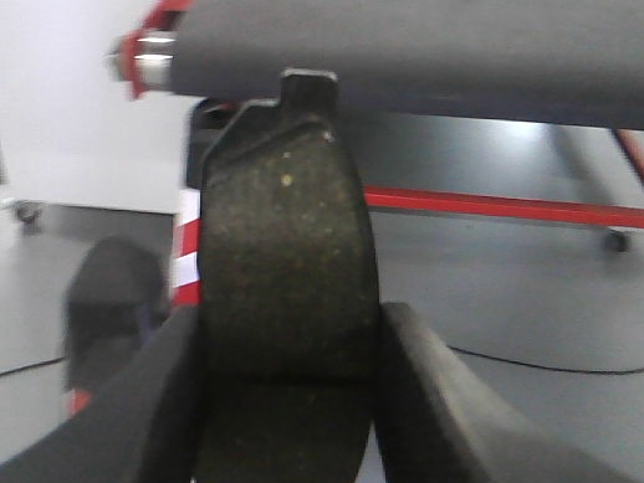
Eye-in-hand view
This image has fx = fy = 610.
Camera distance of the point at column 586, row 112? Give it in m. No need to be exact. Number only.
0.81
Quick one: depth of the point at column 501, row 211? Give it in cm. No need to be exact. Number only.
178
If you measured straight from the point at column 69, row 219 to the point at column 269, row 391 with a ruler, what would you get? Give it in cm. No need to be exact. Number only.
183
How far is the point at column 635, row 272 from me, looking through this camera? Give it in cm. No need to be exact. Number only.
176
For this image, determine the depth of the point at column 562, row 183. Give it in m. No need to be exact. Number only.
2.09
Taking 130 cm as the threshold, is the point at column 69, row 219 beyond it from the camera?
Yes
